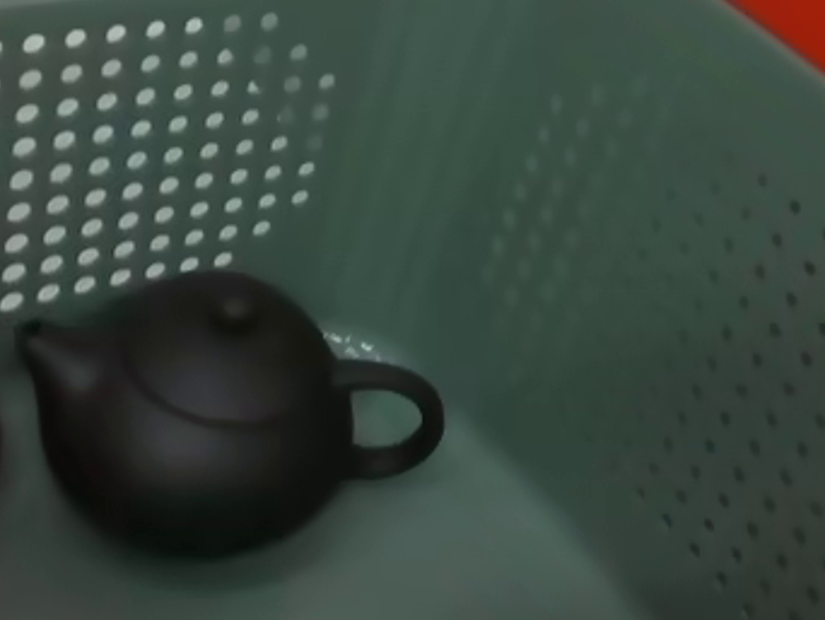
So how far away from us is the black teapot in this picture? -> 357 millimeters, roughly.
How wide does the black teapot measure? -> About 89 millimeters, judging by the image.
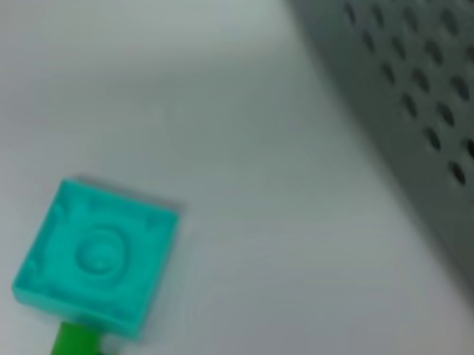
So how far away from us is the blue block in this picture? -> 207 millimeters, roughly.
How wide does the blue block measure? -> About 31 millimeters, judging by the image.
